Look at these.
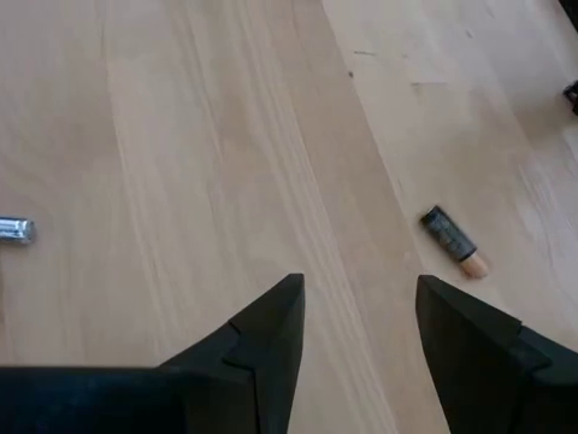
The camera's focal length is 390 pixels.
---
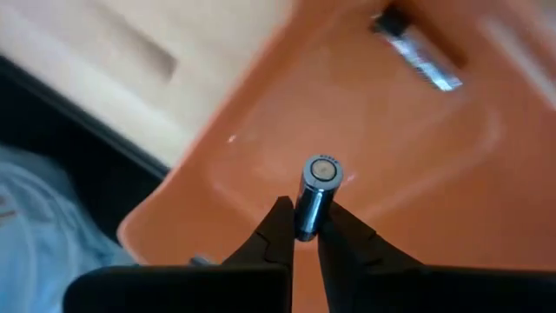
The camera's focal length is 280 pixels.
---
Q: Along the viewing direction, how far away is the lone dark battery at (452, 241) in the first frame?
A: about 8.5 inches
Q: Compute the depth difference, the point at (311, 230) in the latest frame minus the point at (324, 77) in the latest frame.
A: about -2.6 inches
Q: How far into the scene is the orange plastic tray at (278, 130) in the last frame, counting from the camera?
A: about 7.2 inches
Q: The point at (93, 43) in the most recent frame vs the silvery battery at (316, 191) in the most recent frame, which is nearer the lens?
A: the silvery battery at (316, 191) in the most recent frame
